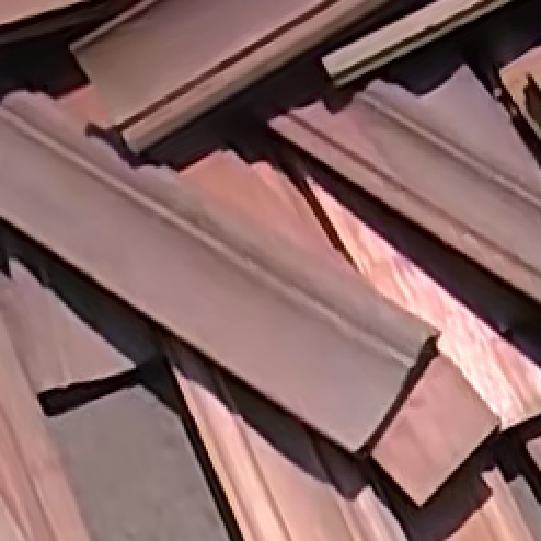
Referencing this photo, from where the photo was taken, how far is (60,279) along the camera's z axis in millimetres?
651

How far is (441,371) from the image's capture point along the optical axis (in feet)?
1.820

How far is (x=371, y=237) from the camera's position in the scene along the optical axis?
615 millimetres

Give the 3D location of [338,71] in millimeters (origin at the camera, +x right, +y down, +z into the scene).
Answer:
(32, -96, 618)

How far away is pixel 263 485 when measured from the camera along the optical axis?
0.581 metres

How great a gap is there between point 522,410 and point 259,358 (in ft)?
0.392

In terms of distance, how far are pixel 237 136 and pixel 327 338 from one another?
5.04 inches

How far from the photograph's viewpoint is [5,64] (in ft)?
2.172

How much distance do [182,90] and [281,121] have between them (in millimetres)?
50

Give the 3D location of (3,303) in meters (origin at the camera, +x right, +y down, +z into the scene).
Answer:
(-0.133, 0.016, 0.671)

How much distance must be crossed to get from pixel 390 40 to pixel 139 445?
0.228 metres

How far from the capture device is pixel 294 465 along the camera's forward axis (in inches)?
22.92

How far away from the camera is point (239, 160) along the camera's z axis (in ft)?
2.116

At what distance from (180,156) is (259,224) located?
6.2 cm

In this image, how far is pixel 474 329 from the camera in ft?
1.935

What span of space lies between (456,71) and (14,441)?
27.6cm

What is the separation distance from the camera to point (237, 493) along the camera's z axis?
0.582m

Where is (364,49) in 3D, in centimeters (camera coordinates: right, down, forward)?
(4.5, -10.6, 61.6)
